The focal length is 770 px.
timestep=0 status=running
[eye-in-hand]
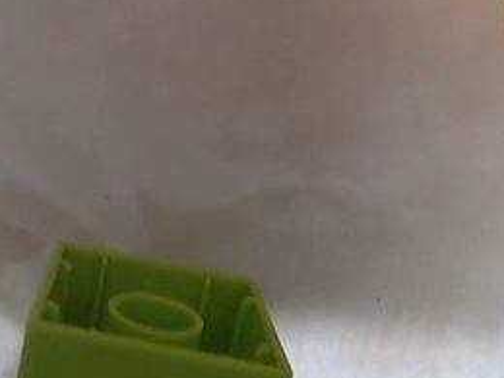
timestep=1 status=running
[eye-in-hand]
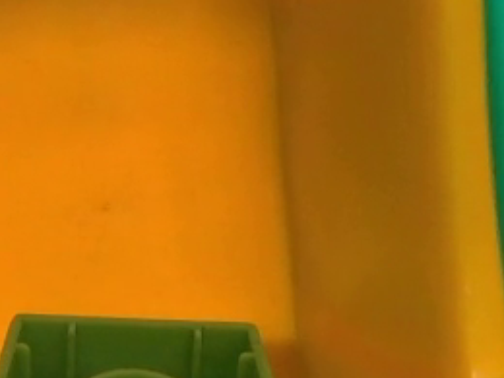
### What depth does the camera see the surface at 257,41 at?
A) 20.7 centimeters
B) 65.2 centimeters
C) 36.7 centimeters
A

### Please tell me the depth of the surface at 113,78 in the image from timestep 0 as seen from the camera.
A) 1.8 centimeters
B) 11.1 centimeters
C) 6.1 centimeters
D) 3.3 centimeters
B

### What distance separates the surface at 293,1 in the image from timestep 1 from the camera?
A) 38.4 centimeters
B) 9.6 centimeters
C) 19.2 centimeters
C

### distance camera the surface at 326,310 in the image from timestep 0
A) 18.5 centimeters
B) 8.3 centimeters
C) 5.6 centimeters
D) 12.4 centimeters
D

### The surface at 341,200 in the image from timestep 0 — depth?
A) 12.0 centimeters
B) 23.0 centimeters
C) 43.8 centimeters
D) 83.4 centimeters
A

